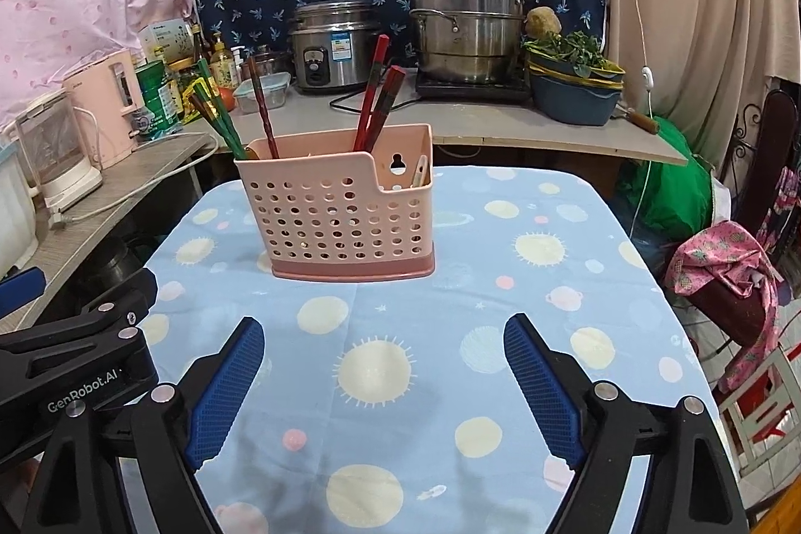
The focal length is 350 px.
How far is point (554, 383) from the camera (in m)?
0.07
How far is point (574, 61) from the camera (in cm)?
54.8
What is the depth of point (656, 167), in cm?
67.3
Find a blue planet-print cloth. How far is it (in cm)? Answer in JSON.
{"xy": [383, 448], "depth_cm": 22.0}
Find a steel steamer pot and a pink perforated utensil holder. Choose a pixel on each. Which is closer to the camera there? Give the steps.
Steel steamer pot: at (467, 0), depth ≈ 61.8 cm
Pink perforated utensil holder: at (337, 214), depth ≈ 32.4 cm
Comparison: 32.4 < 61.8
Answer: pink perforated utensil holder
